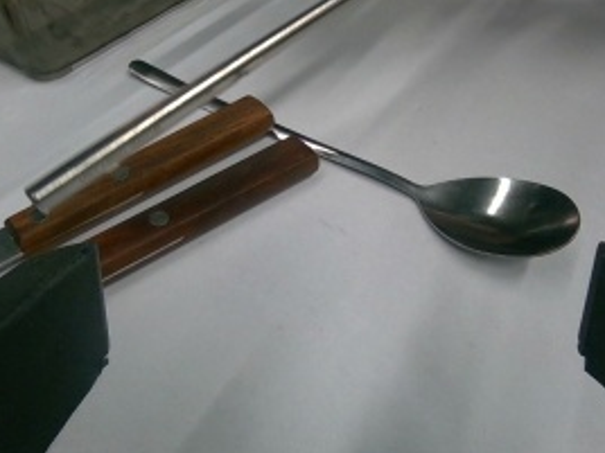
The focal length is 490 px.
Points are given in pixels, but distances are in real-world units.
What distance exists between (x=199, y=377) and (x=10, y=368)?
2.95 inches

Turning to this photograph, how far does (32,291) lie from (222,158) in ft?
0.39

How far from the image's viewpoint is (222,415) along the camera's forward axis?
126 millimetres

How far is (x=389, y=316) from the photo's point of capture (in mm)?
149

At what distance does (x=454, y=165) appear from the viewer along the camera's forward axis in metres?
0.20

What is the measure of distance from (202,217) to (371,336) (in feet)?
0.21

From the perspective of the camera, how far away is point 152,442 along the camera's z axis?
12.0cm

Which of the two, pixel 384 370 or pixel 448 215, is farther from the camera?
pixel 448 215

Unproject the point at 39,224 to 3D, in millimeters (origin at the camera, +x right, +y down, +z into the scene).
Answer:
(-79, -1, 147)

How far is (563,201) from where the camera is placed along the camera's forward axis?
0.16 m

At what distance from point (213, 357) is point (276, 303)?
2.5 centimetres

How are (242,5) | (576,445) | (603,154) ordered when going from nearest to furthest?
(576,445) → (603,154) → (242,5)

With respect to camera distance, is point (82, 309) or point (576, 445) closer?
point (82, 309)

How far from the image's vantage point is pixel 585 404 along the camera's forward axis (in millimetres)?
138

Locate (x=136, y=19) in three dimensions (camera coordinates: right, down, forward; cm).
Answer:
(-7.8, -9.7, 22.7)

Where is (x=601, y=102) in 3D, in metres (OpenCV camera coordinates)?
(0.143, -0.059, 0.234)

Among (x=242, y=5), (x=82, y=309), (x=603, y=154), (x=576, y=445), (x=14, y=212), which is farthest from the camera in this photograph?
(x=242, y=5)

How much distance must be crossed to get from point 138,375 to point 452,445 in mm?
85

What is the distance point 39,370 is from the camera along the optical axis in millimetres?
67

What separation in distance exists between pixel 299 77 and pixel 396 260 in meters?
0.10

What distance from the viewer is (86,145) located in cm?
18.2

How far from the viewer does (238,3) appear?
0.848 ft

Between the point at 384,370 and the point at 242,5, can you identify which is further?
the point at 242,5
